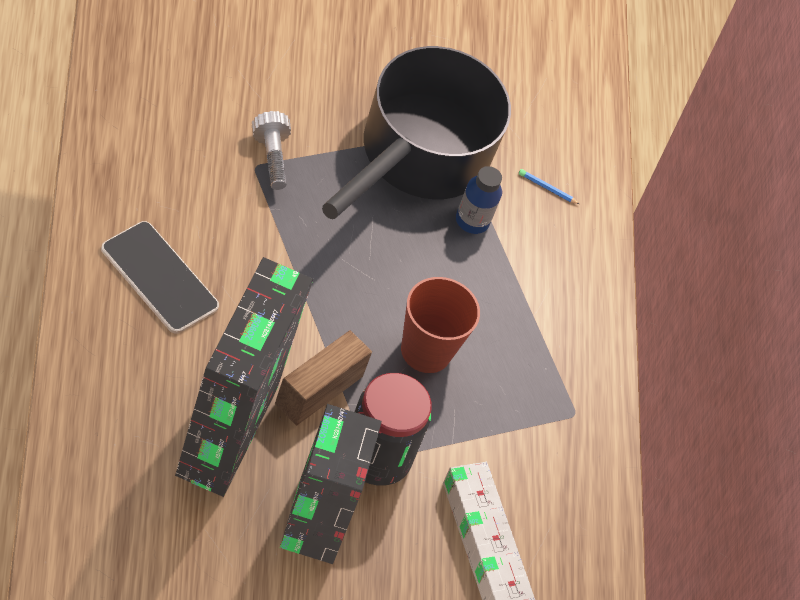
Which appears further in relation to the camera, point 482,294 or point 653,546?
point 653,546

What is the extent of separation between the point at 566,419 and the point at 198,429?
488 millimetres

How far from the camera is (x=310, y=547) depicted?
308.1cm

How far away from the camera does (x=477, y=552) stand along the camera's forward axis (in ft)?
10.200

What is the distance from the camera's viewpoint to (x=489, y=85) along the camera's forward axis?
344.1 cm

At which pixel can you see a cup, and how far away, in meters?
[437, 323], 3.289 meters

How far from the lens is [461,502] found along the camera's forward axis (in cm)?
313.7

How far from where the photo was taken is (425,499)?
3173mm

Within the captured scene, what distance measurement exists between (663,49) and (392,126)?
1425 millimetres

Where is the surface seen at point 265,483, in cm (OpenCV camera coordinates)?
(-15.4, 21.0, 314.0)

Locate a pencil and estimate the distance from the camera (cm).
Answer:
(547, 186), 345.7 cm

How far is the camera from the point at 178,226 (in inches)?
130.44

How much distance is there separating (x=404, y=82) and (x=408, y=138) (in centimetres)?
7.3

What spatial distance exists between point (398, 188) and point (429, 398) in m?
0.400

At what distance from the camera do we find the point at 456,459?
3.212 m

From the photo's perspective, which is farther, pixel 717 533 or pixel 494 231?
pixel 717 533

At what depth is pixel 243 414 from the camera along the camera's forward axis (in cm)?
297.4

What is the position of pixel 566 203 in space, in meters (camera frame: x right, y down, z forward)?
(0.210, -0.121, 3.457)
